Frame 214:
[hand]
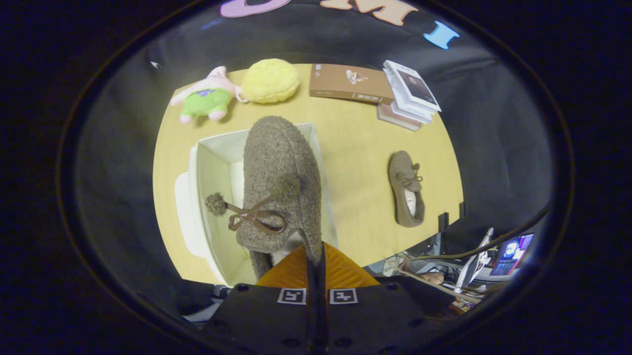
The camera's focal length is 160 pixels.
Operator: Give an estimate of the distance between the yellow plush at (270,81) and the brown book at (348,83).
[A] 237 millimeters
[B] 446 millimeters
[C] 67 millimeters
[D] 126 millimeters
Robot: A
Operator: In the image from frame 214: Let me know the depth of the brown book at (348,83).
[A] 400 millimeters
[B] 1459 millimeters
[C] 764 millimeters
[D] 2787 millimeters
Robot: A
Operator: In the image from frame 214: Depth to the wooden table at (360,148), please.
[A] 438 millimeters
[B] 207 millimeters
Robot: A
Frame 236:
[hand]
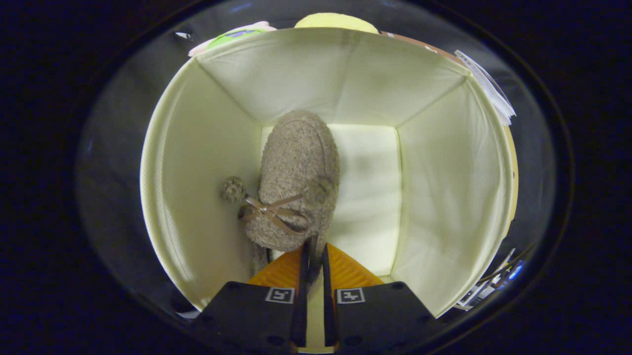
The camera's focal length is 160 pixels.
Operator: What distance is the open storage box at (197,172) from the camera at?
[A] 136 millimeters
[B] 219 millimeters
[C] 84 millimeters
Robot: C
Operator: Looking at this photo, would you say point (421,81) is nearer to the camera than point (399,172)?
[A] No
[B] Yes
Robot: B
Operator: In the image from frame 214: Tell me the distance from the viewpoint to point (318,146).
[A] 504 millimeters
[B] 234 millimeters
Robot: B
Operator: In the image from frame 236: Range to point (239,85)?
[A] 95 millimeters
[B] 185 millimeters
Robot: A
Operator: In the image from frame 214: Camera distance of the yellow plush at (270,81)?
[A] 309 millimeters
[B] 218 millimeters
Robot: A
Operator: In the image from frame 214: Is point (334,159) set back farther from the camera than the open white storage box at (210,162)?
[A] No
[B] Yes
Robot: B
